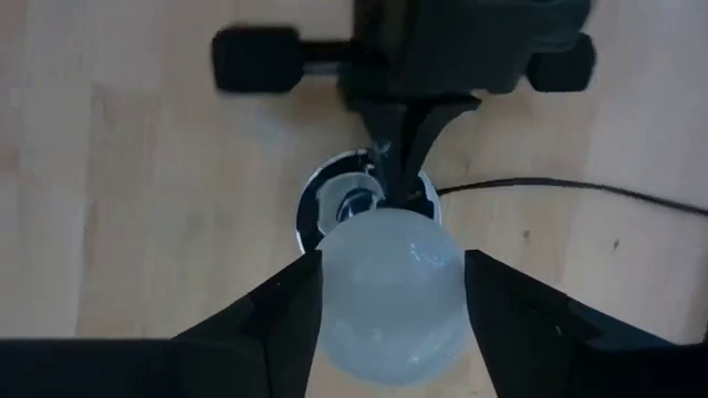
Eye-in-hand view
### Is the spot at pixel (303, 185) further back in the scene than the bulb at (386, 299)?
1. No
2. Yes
2

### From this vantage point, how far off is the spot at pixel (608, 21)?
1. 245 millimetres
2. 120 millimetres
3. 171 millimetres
1

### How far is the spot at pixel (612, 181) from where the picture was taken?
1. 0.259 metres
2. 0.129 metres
1

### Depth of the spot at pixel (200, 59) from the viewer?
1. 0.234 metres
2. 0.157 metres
1

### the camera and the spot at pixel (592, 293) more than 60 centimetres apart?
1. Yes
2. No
2

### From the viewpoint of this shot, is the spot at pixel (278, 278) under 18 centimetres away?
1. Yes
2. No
1

